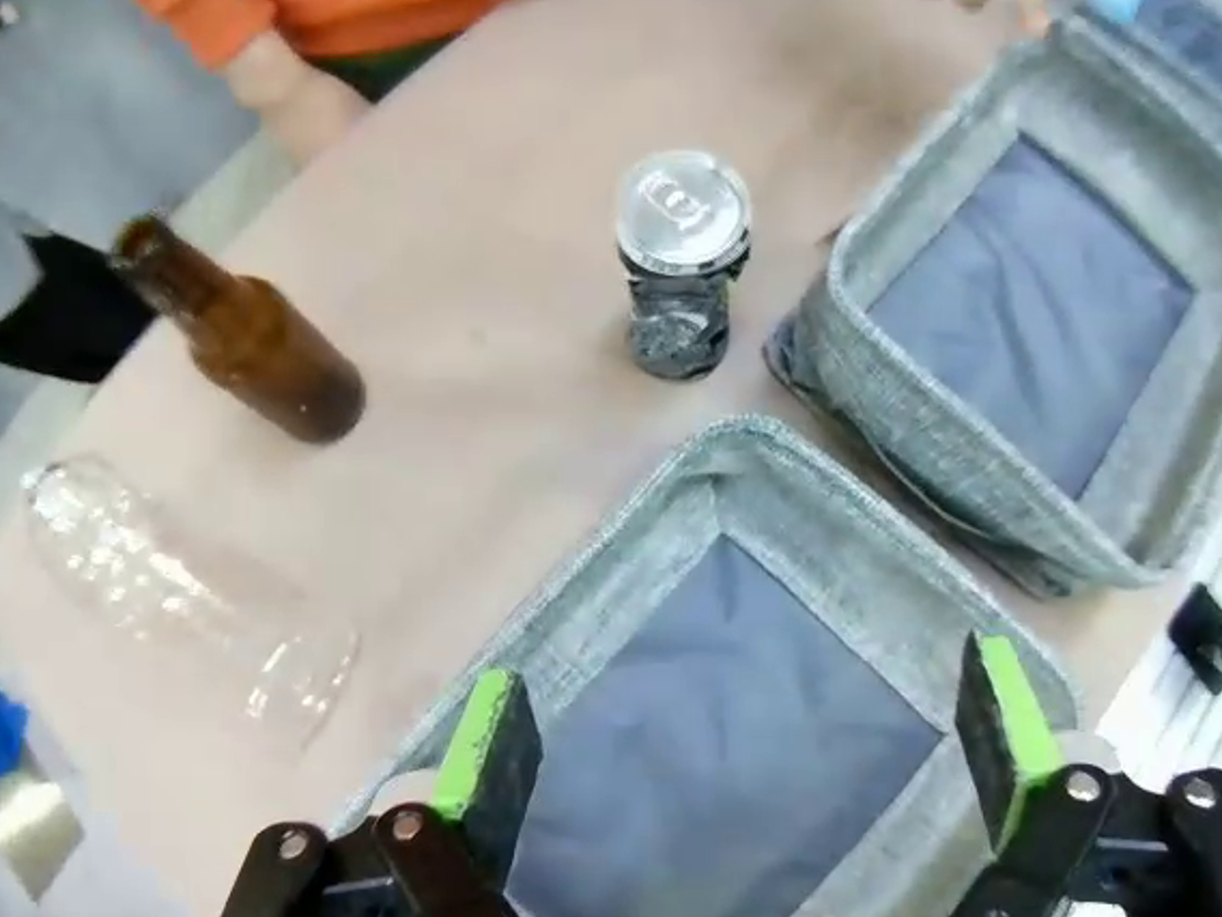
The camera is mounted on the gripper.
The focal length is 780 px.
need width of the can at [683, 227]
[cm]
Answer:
Approx. 4.9 centimeters
